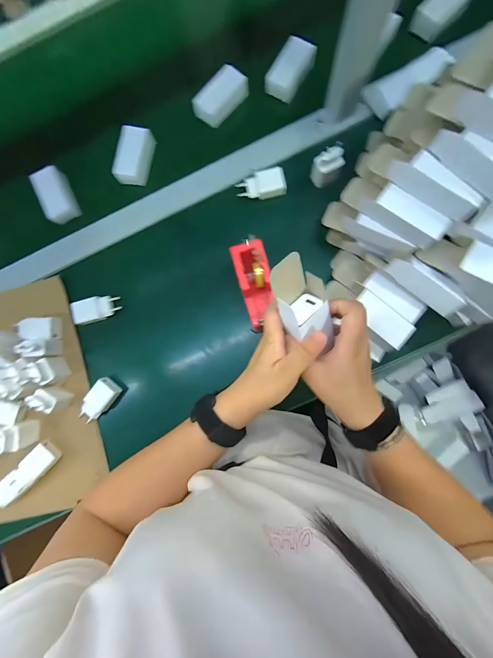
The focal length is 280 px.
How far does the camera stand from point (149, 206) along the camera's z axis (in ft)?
1.777

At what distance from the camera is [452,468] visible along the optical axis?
80.2 centimetres

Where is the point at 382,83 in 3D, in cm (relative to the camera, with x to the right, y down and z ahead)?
(22.7, -41.0, 47.3)

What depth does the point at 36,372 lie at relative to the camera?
0.452 m

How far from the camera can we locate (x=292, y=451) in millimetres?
333

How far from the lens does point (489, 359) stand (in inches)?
25.85

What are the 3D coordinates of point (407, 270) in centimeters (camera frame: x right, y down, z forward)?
(22.1, -8.0, 39.1)

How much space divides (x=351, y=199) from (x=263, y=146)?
25.4 cm

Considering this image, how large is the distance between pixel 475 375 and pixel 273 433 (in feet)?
2.178

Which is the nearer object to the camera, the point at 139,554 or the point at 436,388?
the point at 139,554

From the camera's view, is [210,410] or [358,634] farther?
[210,410]

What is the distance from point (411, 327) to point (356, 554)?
0.322m

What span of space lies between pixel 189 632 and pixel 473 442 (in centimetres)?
91.4

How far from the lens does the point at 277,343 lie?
0.286m

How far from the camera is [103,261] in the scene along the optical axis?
50.1 cm

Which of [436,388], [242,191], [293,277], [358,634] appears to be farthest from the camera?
[436,388]

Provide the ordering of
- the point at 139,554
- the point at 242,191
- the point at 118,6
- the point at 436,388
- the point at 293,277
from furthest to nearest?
the point at 436,388 > the point at 118,6 > the point at 242,191 > the point at 293,277 > the point at 139,554

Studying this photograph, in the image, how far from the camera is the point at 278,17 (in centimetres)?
62.8

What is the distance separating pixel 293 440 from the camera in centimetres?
35.4

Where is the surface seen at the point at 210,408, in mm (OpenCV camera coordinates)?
(-37, 81, 291)

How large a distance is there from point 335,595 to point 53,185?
673 millimetres

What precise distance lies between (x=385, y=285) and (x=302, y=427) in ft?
0.773

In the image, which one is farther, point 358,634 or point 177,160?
point 177,160
